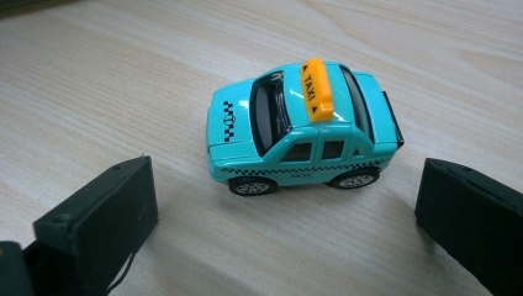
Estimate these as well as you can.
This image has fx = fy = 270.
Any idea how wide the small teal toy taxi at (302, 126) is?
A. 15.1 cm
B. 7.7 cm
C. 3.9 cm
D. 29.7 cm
C
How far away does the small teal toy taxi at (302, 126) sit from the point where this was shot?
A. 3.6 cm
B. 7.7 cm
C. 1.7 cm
B
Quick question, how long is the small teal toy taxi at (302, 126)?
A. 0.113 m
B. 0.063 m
B
